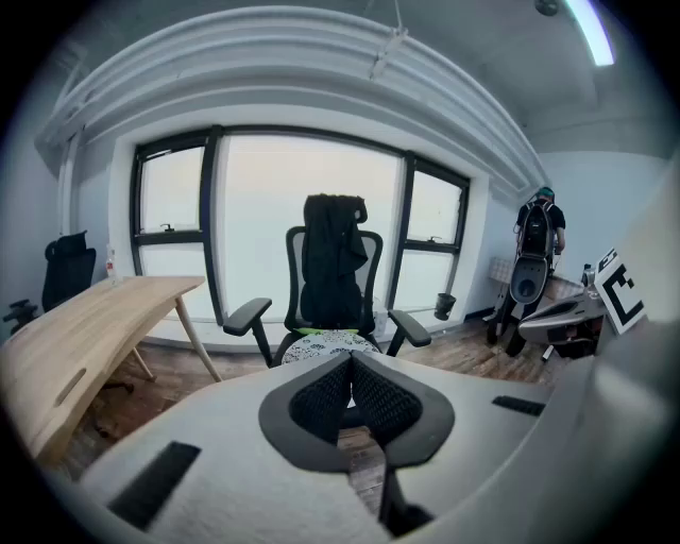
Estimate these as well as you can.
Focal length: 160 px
[INFO] depth of pixel column 211, row 318 (cm): 127
[INFO] viewer distance to pixel column 281, row 200 (cm): 119
[INFO] range delta pixel column 458, row 301 minus pixel column 199, row 306 (cm): 49
[INFO] sensor-to-pixel column 224, row 300 distance (cm): 129
